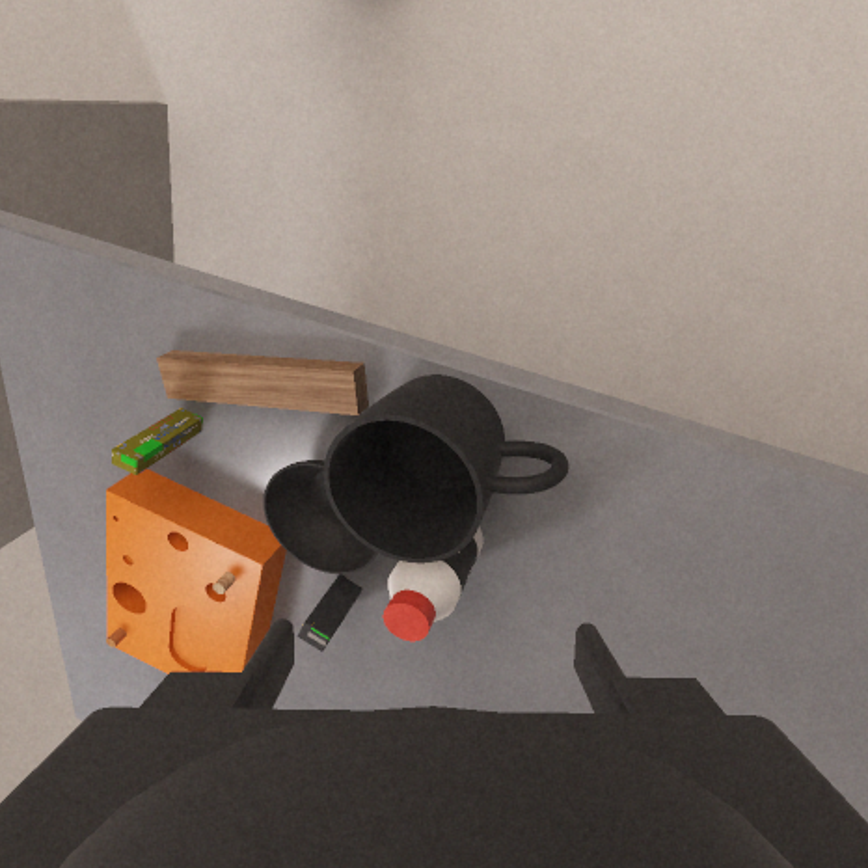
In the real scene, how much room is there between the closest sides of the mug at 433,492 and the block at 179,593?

approximately 12.4 centimeters

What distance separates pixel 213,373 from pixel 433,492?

approximately 17.3 centimeters

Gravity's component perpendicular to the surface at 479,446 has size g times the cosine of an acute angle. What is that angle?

approximately 87°

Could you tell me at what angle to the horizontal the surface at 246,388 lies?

approximately 0°

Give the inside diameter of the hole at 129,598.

approximately 3.5 centimeters

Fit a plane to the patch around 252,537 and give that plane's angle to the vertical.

approximately 0°

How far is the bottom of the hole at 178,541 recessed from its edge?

approximately 1.0 centimeters

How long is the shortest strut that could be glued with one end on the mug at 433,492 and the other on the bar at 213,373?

approximately 1.0 centimeters

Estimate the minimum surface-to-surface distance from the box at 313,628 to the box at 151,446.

approximately 15.5 centimeters

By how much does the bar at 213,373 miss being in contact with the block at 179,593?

approximately 9.0 centimeters

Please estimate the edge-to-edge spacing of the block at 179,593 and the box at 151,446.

approximately 6.1 centimeters

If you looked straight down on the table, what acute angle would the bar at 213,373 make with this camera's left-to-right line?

approximately 3°

